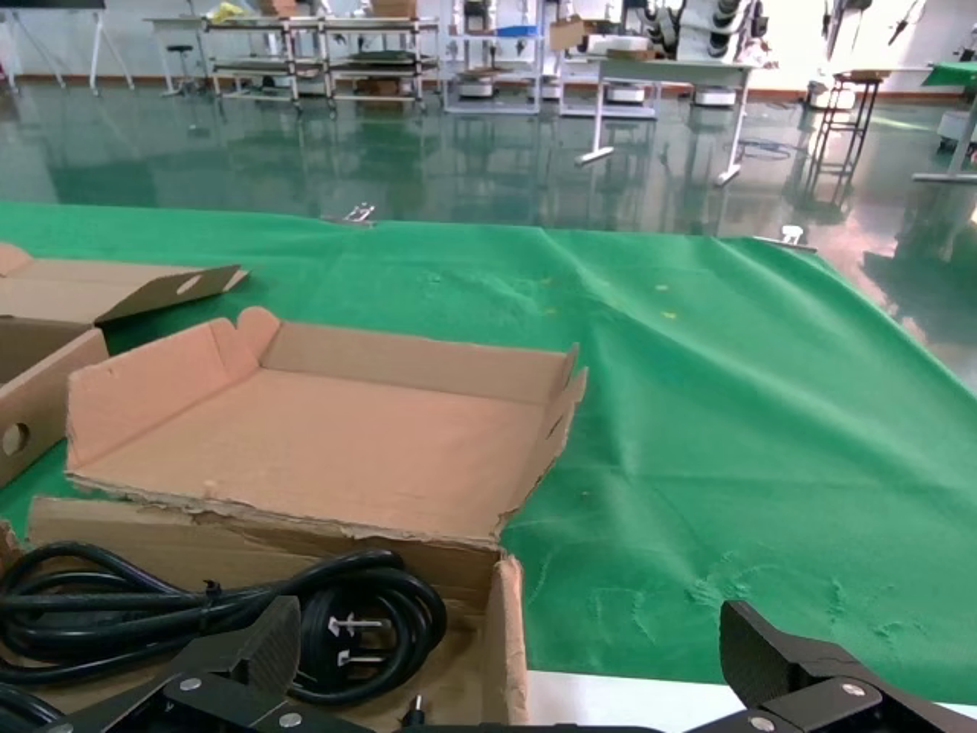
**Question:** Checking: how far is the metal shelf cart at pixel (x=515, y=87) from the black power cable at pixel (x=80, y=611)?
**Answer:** 192.4 inches

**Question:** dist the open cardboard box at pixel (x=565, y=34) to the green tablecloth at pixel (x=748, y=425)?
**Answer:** 127.3 inches

